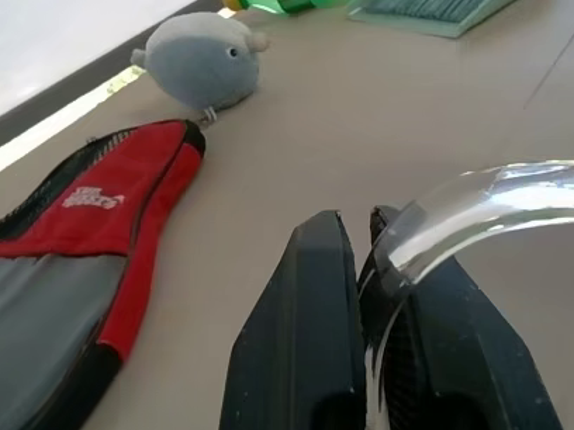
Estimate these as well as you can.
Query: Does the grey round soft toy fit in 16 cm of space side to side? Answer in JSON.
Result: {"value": true}
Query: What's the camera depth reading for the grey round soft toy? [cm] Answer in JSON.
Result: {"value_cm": 40}
